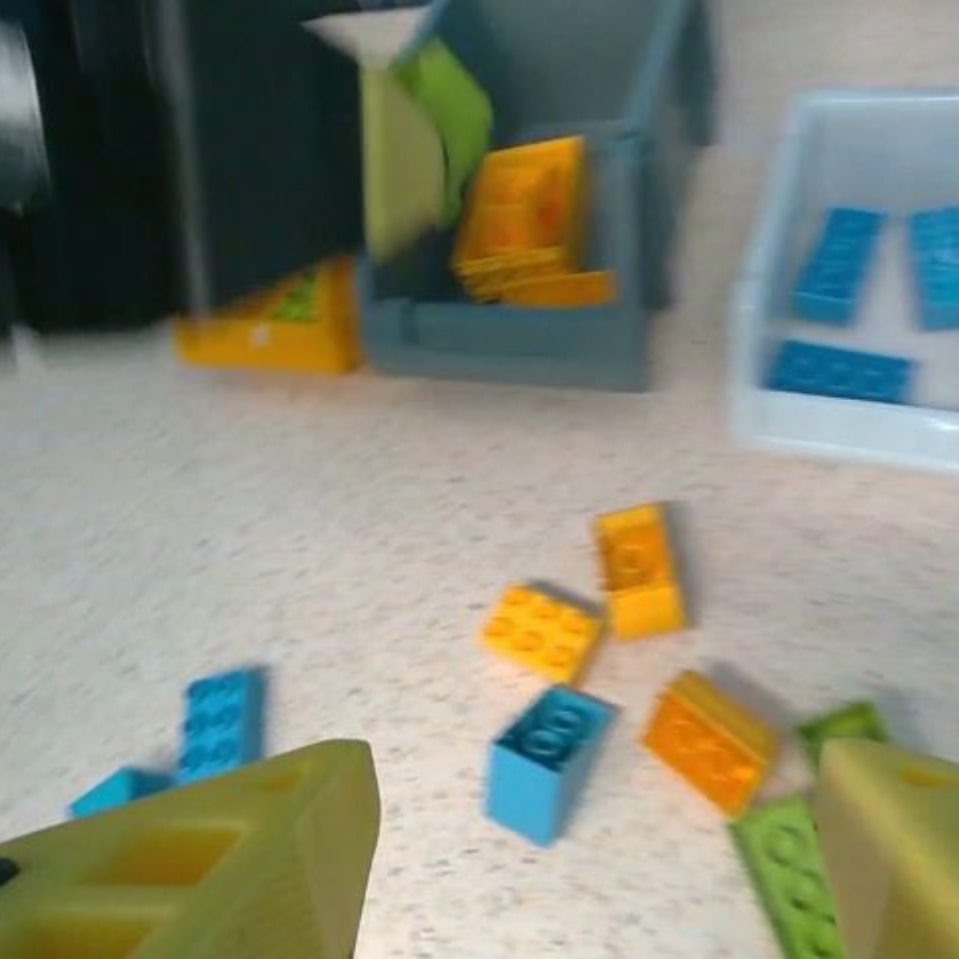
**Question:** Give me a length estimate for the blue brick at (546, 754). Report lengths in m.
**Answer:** 0.061 metres.

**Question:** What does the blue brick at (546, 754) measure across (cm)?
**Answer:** 4.0 centimetres.

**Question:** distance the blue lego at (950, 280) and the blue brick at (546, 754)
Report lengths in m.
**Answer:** 0.291 metres.

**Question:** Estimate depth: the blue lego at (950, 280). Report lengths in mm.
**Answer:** 379 millimetres.

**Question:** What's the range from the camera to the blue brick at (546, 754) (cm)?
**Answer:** 30.8 centimetres.

